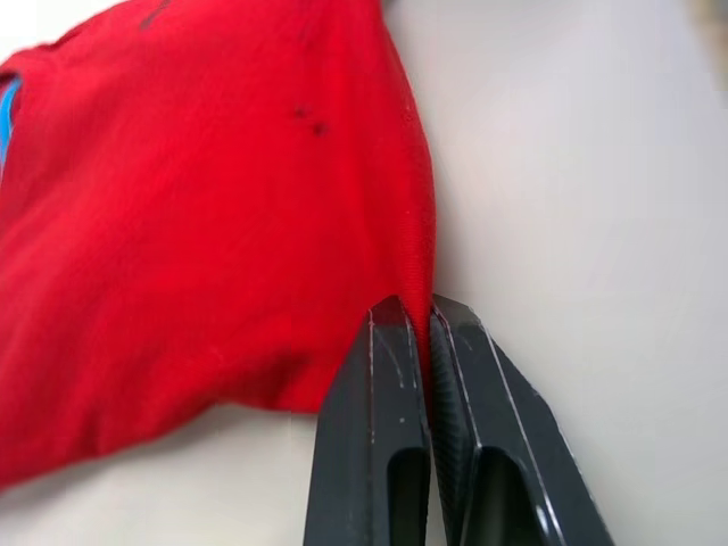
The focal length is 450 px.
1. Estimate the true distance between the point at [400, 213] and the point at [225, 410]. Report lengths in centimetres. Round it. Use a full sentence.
The point at [400, 213] and the point at [225, 410] are 6 centimetres apart.
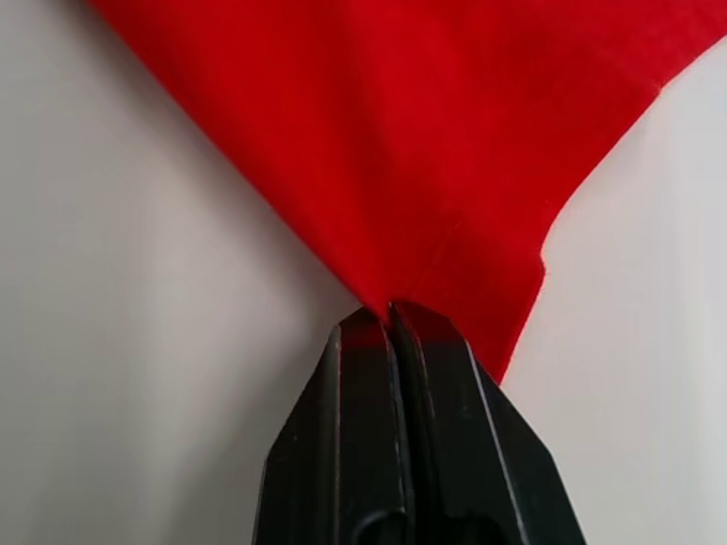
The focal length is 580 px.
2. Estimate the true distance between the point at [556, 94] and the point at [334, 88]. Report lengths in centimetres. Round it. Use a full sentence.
The point at [556, 94] and the point at [334, 88] are 5 centimetres apart.
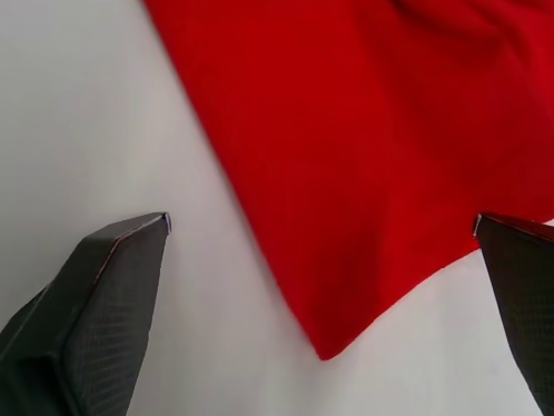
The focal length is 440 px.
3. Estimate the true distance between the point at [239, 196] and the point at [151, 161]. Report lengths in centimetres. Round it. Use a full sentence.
The point at [239, 196] and the point at [151, 161] are 2 centimetres apart.
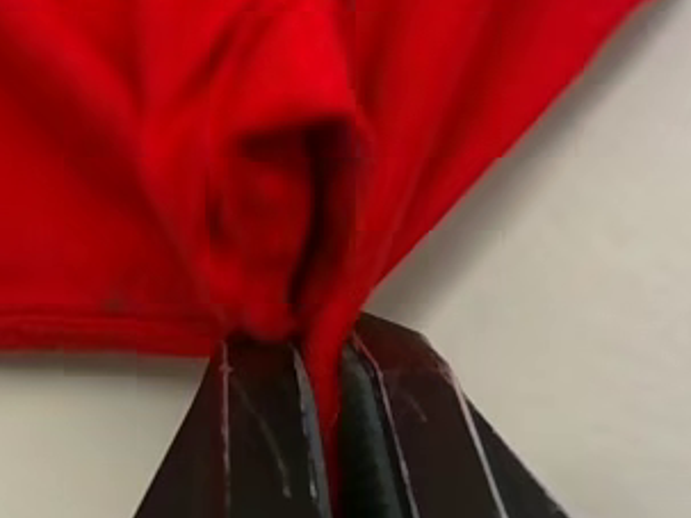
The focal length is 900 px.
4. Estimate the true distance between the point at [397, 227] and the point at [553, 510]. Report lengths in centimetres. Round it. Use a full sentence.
The point at [397, 227] and the point at [553, 510] are 4 centimetres apart.
